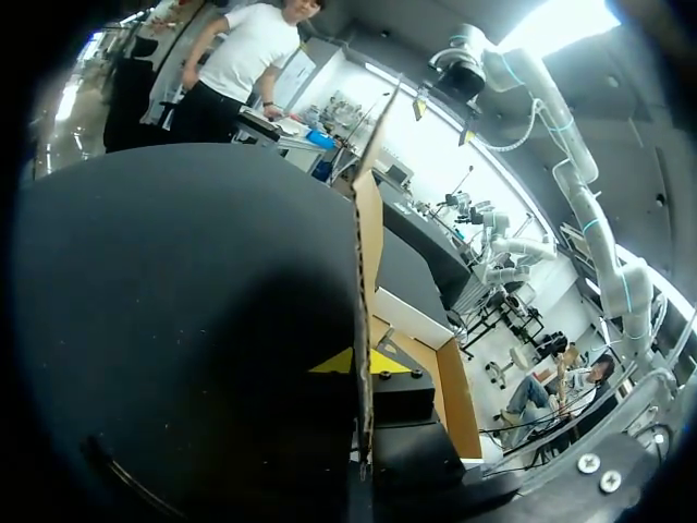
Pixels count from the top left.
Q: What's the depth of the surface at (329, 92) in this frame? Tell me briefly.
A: 3.62 m, roughly.
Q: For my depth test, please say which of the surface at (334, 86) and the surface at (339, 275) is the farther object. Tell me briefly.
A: That's the surface at (334, 86).
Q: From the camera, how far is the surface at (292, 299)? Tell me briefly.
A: 0.24 m from the camera.
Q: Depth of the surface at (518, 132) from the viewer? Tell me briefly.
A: Depth: 2.63 m.
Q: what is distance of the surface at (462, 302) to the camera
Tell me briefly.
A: The surface at (462, 302) sits about 1.92 m away.
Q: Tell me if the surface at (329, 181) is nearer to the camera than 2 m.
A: nope
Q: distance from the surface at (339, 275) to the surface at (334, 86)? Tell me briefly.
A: They're about 4.95 m apart.
